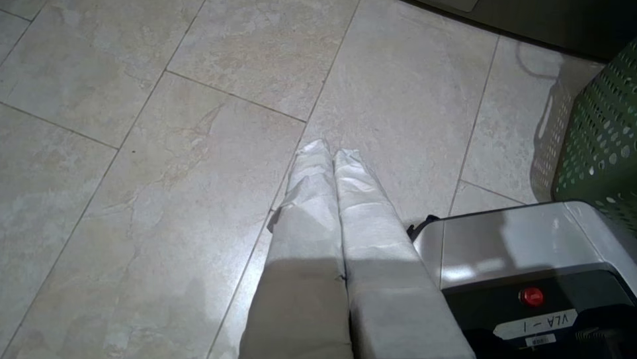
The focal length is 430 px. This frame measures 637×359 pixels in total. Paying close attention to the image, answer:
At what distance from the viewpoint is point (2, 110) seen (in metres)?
0.867

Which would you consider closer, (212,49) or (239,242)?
(239,242)

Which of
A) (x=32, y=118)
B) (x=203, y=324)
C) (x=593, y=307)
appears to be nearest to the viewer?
(x=593, y=307)

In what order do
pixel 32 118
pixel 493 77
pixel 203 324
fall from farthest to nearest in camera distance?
pixel 493 77, pixel 32 118, pixel 203 324

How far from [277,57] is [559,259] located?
2.224 feet

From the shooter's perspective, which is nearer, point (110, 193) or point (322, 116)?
point (110, 193)

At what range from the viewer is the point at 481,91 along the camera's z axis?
982 mm

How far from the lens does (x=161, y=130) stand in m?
0.891

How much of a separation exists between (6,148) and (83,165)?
6.45 inches

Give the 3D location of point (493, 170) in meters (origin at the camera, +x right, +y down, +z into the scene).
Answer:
(0.363, -0.019, 0.924)

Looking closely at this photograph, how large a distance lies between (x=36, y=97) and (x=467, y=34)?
38.58 inches

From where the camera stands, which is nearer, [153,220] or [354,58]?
[153,220]

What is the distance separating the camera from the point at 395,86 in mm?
970

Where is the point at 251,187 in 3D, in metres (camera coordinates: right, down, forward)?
(-0.138, 0.017, 0.869)

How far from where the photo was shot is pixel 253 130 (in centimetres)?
90.9

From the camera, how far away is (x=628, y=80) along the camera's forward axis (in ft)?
2.483

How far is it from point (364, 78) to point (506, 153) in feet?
1.123

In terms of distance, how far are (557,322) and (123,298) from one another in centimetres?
71.1

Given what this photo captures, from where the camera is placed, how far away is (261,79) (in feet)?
3.112

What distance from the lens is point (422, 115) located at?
0.952m

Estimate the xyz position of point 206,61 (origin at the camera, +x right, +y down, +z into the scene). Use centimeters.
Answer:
(-25.4, -26.5, 95.1)

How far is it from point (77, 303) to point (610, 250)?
0.880 metres

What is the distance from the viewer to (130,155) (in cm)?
86.7
